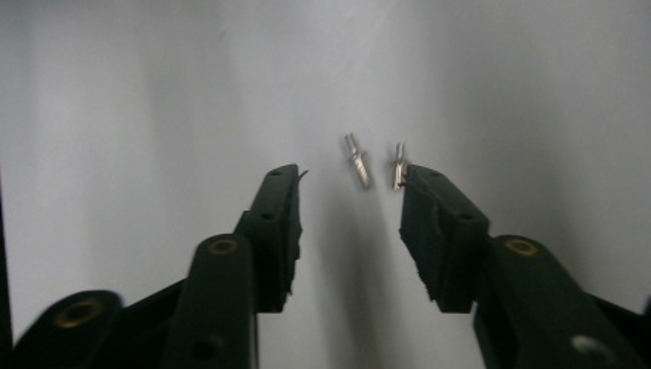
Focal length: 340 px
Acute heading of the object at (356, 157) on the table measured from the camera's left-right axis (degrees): 68
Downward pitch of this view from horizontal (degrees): 81
